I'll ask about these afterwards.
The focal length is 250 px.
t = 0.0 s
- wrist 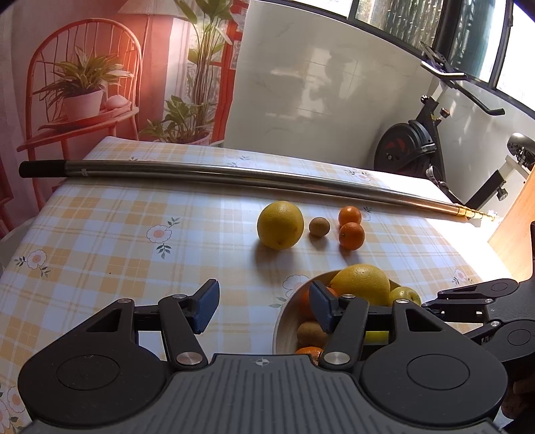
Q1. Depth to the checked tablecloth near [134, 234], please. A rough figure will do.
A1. 28 centimetres.

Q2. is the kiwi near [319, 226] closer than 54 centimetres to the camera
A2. Yes.

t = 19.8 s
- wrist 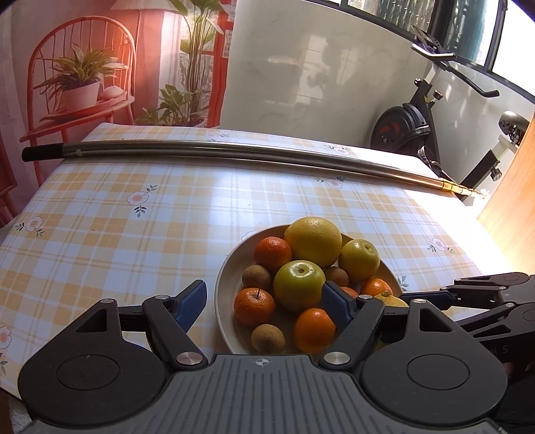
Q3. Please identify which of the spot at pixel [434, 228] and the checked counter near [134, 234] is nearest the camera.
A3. The checked counter near [134, 234].

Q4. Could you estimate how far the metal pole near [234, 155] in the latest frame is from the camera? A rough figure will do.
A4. 42 centimetres.

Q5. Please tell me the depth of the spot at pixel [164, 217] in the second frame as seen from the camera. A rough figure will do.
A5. 30 centimetres.

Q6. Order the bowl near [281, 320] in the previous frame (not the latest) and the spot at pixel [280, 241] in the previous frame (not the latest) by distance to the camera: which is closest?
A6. The bowl near [281, 320] in the previous frame (not the latest).

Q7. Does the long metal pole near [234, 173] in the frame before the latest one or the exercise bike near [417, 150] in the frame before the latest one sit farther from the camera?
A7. The exercise bike.

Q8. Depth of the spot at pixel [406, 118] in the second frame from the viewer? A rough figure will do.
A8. 113 centimetres.

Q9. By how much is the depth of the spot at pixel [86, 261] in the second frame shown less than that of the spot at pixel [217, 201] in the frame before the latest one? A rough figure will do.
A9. 13 centimetres.

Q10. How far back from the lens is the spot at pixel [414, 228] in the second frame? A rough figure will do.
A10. 38 centimetres.

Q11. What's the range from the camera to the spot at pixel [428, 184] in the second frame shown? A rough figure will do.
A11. 50 centimetres.

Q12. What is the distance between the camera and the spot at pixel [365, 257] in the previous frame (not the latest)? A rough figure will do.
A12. 33 centimetres.

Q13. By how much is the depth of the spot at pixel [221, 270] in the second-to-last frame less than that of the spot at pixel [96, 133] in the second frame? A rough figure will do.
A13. 18 centimetres.

